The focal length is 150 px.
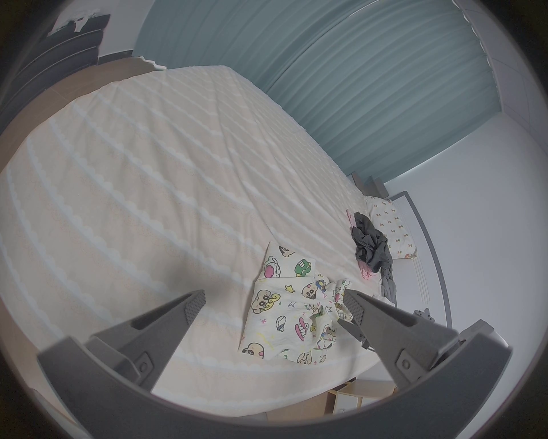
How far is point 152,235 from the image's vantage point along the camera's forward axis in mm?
193

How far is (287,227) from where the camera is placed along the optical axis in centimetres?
41.8

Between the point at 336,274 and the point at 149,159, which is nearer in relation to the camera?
the point at 149,159

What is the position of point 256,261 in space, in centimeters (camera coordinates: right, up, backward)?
(-3.6, -8.7, -30.4)

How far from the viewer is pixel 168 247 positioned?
0.666ft

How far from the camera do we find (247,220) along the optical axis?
1.070 ft

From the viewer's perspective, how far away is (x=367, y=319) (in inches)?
2.53

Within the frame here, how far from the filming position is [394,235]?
1067 millimetres

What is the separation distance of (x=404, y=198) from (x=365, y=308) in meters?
1.84

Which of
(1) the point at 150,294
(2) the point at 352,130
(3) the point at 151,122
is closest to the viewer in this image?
(1) the point at 150,294

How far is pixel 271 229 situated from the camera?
0.37 metres

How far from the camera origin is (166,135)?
268 mm

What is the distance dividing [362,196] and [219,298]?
151.2 centimetres

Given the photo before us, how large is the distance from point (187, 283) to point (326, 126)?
5.221 ft

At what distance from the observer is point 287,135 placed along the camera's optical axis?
0.73 m

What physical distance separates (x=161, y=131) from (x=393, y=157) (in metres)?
2.01

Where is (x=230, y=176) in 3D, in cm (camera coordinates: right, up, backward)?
(-10.5, 10.4, -34.5)

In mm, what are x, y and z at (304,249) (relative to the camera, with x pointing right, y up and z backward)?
(90, -89, -426)

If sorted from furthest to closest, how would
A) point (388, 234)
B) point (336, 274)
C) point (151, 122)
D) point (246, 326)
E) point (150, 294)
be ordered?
point (388, 234) > point (336, 274) > point (151, 122) > point (246, 326) > point (150, 294)

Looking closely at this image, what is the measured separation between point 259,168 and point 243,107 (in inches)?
14.20

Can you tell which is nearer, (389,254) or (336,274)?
(336,274)

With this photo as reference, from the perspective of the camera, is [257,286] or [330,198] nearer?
[257,286]

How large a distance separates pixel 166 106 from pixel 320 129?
1371mm
